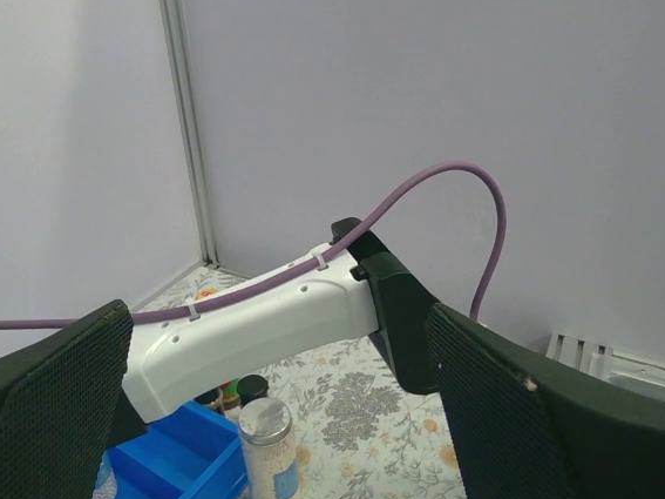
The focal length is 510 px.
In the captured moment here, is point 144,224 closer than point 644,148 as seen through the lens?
No

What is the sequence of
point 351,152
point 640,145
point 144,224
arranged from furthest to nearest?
point 144,224 > point 351,152 > point 640,145

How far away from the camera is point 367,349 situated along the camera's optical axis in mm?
860

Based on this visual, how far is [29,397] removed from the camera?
3.31 inches

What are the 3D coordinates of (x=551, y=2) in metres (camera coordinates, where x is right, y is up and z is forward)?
(0.281, 0.318, 0.670)

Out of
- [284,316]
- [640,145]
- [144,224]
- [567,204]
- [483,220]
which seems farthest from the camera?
[144,224]

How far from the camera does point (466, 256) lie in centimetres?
89.2

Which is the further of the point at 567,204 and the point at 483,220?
the point at 483,220

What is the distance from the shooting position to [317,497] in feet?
2.030

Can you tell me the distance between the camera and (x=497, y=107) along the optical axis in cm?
76.0

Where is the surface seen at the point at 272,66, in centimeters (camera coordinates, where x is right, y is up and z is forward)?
(-10.9, 32.9, 89.7)

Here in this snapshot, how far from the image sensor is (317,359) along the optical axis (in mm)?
839

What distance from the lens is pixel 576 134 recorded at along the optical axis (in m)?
0.730

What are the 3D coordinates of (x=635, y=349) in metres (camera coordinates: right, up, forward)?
(0.473, -0.157, 0.833)

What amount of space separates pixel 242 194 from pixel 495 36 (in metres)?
0.574

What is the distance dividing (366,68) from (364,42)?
0.040 metres

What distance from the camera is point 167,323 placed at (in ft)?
1.133

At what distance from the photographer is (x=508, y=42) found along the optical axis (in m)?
0.715

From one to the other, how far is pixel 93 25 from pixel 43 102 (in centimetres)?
16.0

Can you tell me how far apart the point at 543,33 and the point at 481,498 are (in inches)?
28.20

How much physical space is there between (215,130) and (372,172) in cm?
35.1

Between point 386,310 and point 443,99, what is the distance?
1.770 ft

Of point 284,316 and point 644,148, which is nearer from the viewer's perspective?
point 284,316
